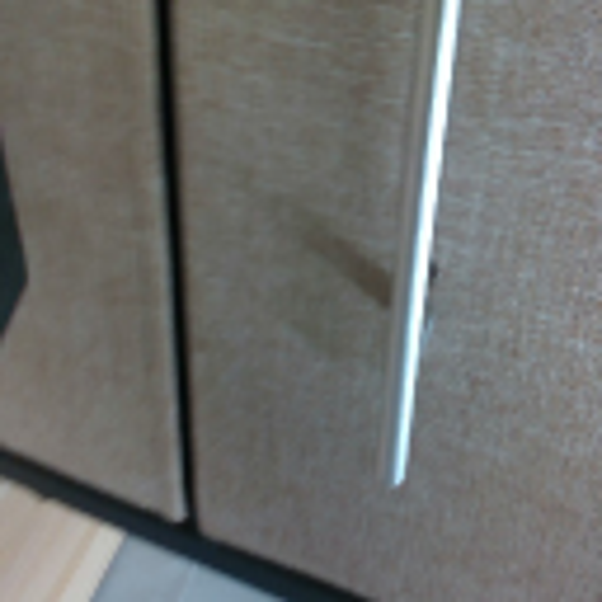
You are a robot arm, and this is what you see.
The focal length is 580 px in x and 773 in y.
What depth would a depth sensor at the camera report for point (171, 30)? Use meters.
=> 0.219m
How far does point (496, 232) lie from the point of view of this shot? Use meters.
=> 0.207m
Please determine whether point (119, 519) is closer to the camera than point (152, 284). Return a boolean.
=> False
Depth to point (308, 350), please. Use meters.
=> 0.249m
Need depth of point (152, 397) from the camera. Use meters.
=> 0.285m
